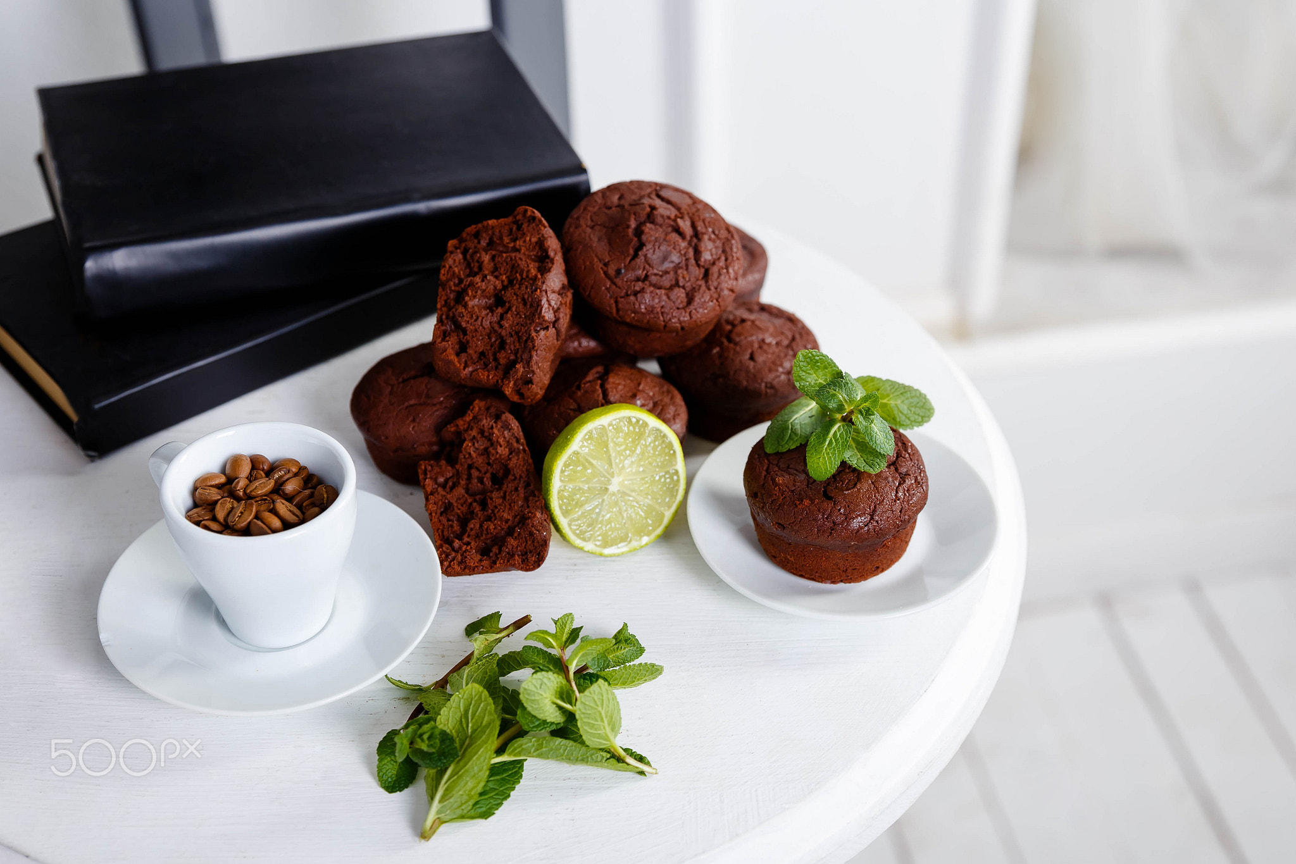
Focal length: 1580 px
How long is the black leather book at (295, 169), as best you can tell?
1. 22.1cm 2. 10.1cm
1
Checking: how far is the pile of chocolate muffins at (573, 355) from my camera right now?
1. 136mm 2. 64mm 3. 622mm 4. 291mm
3
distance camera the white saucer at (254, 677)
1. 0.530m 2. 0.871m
1
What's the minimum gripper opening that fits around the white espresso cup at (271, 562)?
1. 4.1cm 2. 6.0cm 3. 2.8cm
2
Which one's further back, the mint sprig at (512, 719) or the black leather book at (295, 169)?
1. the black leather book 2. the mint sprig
1
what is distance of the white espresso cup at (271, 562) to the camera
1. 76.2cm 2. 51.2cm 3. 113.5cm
2
